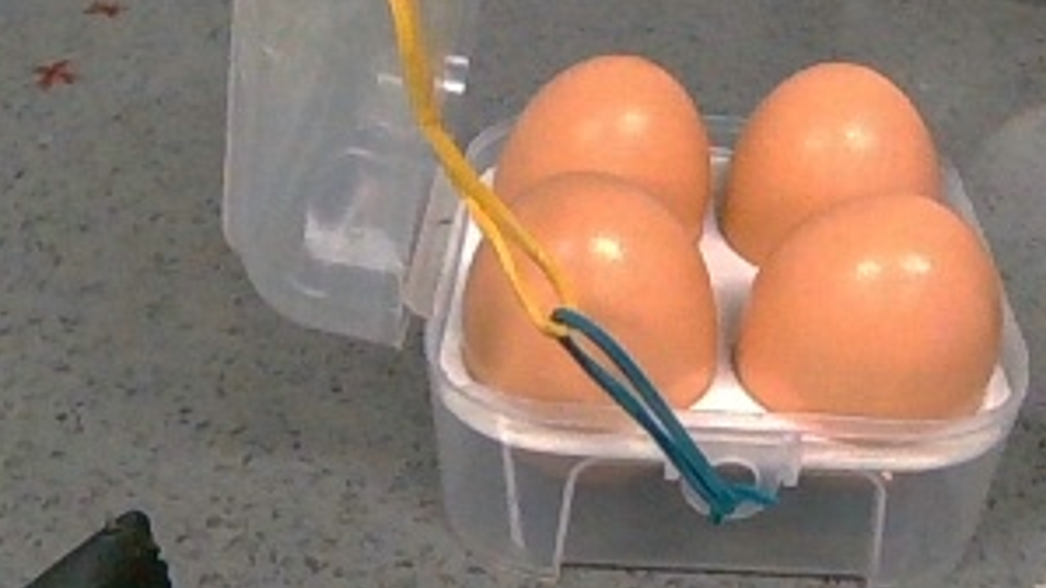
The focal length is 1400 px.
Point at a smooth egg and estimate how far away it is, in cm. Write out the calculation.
Position in the image: (872, 313)
Opposite edges: (749, 298), (1001, 312)
Apparent span = √((1001 − 749)² + (312 − 298)²) = 252 px
Actual span ≈ 4.0 cm
Depth = focal length × actual span / apparent span = 1400 × 4.0 / 252 = 22.2 cm
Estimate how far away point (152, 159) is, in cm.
35.0
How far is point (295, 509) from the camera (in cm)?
24.6
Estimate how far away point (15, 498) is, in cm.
24.5
